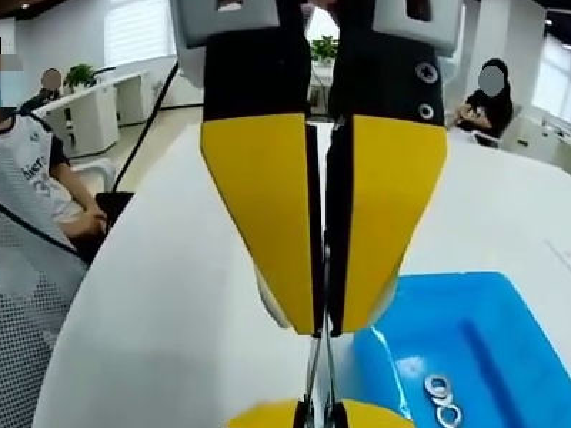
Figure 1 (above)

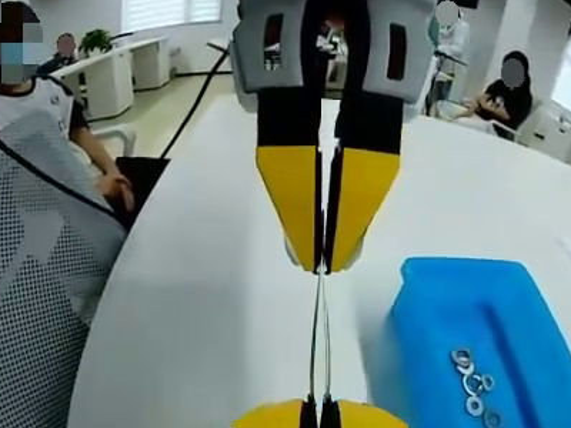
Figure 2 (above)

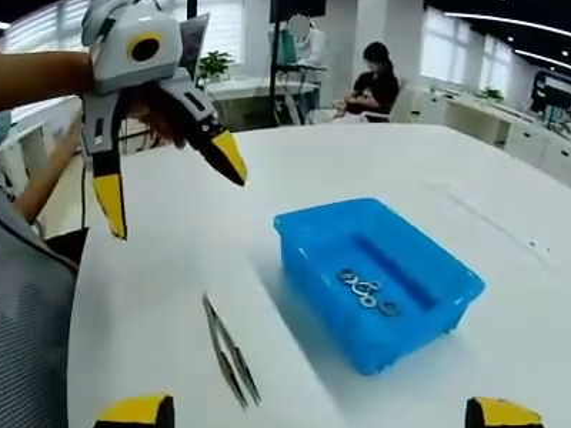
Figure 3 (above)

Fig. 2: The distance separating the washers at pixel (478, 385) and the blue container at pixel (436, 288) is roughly 82 millimeters.
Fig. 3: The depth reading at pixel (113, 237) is 366 millimeters.
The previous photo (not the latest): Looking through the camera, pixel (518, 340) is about 173 millimeters away.
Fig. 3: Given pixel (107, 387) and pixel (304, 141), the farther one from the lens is pixel (304, 141).
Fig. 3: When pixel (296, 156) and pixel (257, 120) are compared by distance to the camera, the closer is pixel (296, 156).
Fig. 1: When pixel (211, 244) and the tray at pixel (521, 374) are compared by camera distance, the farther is pixel (211, 244).
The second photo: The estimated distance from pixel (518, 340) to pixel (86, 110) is 4015 millimeters.
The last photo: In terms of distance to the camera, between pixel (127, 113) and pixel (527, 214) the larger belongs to pixel (527, 214).
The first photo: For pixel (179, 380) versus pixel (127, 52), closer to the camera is pixel (179, 380).
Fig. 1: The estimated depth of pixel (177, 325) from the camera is 200 millimeters.
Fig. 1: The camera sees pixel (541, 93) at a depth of 3141 millimeters.
